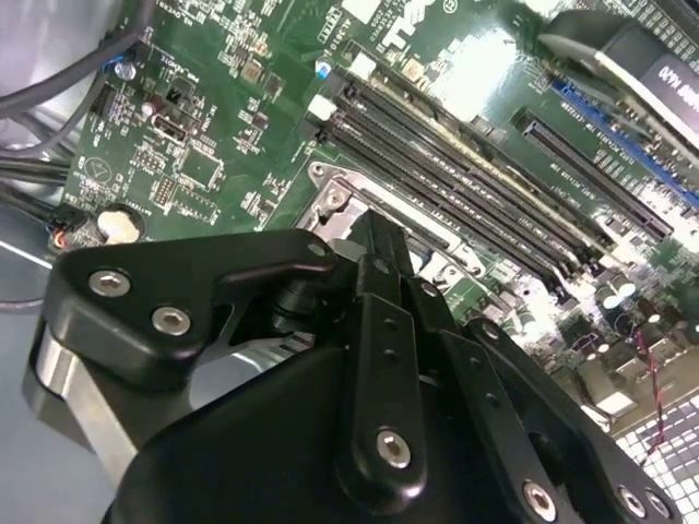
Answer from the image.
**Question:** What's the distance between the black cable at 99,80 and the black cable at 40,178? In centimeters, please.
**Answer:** 7 cm

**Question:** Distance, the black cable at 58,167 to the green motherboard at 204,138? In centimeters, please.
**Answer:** 9 cm

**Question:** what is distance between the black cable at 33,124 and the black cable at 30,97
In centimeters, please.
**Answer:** 9 cm

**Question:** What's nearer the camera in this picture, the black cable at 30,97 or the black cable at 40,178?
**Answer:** the black cable at 30,97

